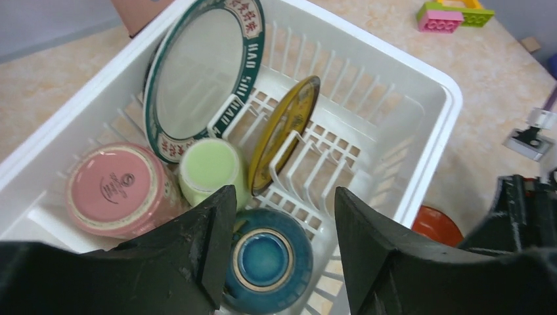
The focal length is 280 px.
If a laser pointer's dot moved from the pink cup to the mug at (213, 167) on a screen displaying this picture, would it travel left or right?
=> right
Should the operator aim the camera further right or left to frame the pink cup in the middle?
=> left
